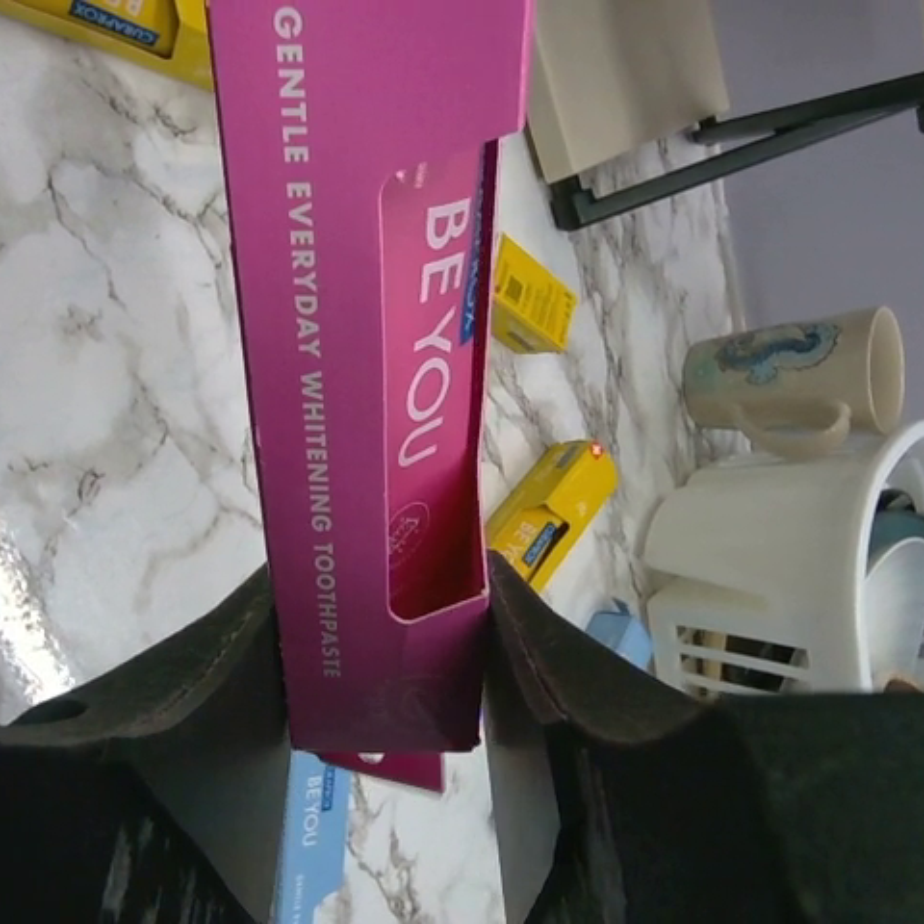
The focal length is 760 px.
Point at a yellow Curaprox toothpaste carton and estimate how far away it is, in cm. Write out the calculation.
Position in the image: (539, 520)
Edge pixels: (520, 482), (584, 528)
Apparent size = sqrt((584 - 520)^2 + (528 - 482)^2) = 79 px
Physical size ≈ 4.7 cm
Depth = focal length * physical size / apparent size = 760 * 4.7 / 79 = 45.2 cm
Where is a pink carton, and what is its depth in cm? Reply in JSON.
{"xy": [364, 110], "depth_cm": 8.1}
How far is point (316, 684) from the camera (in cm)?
11.4
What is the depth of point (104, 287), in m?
0.294
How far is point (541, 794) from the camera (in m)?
0.065
